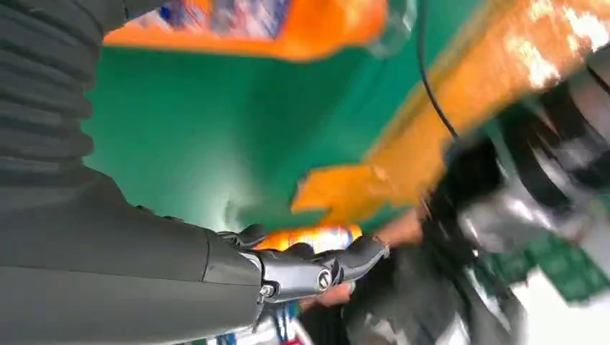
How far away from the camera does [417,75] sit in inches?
16.17

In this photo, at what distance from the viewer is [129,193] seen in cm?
40.4
